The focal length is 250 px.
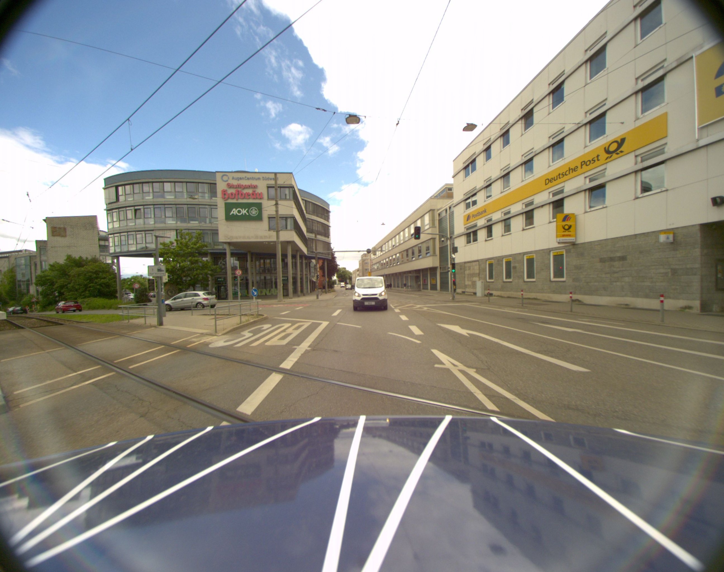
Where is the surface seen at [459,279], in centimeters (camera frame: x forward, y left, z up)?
(2816, -1068, 97)

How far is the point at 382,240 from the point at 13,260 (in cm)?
10307

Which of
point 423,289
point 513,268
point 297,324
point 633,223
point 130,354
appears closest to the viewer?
point 130,354

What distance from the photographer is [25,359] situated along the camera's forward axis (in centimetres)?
698

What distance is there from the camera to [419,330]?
8.47 m

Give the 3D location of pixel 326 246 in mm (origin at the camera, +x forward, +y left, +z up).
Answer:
(49736, 7218, 8245)

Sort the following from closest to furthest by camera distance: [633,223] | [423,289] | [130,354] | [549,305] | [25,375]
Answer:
[25,375] → [130,354] → [633,223] → [549,305] → [423,289]

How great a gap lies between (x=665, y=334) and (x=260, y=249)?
36.9 m

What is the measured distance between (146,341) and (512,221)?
2293cm

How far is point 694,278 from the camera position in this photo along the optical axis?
987cm

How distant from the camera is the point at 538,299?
57.3ft

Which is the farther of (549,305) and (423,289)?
(423,289)

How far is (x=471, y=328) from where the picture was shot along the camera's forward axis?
29.0ft

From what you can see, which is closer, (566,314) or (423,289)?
(566,314)

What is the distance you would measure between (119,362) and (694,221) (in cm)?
1946

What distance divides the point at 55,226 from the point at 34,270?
2524 cm

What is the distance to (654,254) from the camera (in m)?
11.0

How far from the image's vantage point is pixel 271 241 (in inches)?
1138

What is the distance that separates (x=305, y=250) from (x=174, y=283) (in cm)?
1763

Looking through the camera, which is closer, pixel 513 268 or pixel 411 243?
pixel 513 268

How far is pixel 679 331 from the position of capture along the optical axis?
765cm

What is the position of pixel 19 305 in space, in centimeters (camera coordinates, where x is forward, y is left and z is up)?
(5875, 7959, -376)

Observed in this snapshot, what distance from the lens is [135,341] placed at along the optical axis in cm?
882
